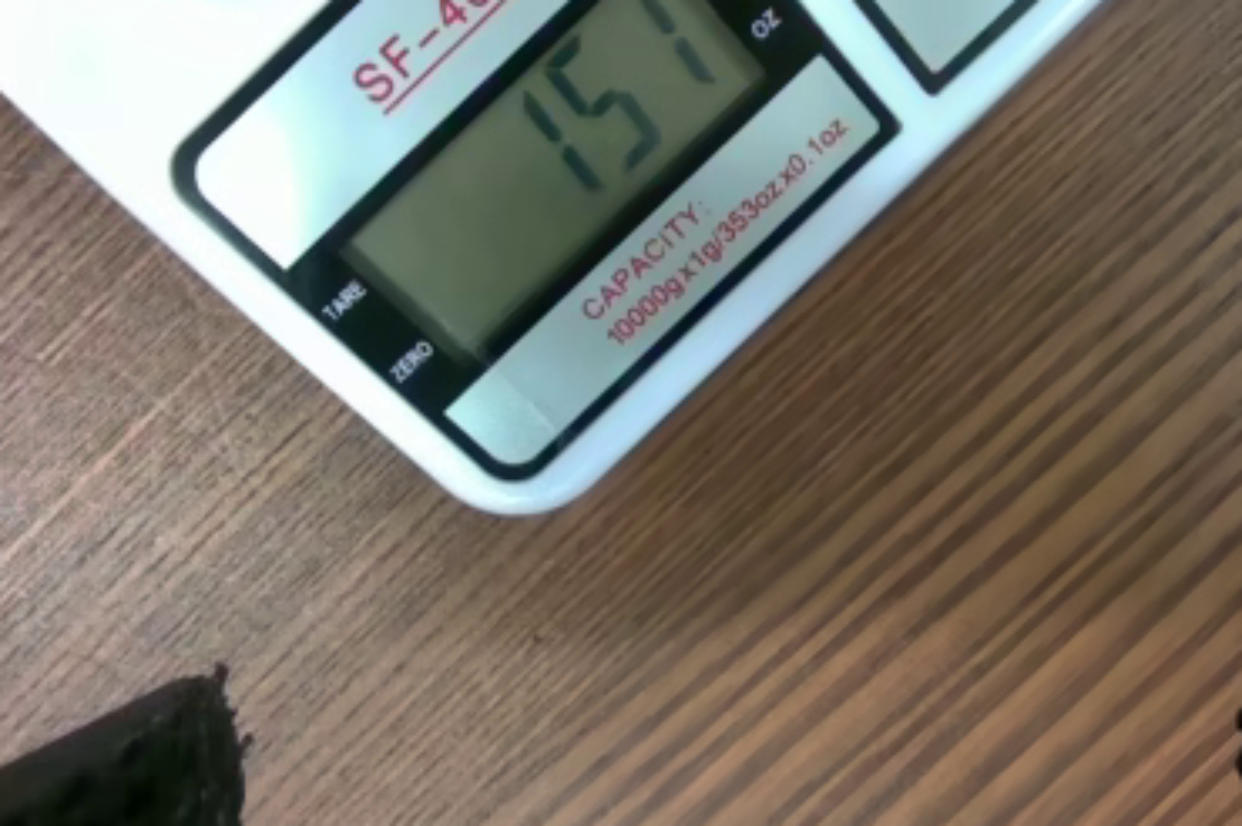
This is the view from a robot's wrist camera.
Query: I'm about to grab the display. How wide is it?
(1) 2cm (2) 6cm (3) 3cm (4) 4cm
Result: 1
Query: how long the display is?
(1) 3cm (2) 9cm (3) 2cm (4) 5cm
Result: 4
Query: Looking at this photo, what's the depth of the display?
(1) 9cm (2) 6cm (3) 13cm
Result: 3
